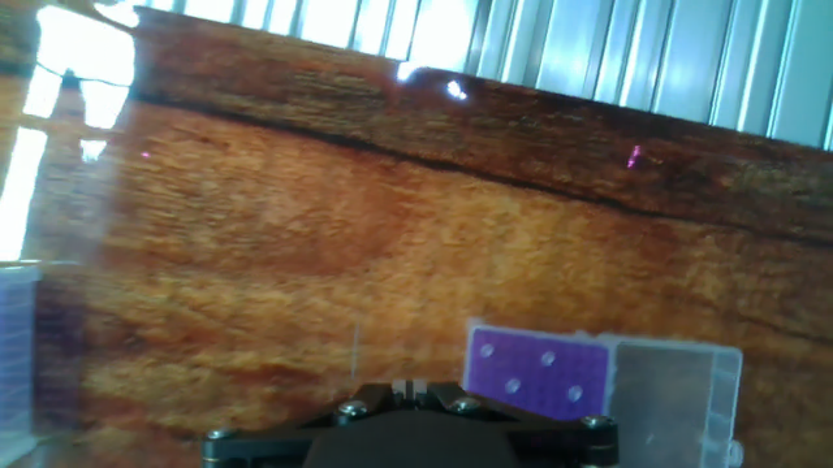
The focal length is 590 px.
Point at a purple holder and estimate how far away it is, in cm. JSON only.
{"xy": [536, 371], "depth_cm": 34.0}
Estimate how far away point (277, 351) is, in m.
0.39
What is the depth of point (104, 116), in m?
0.39
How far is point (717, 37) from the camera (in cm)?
39.3
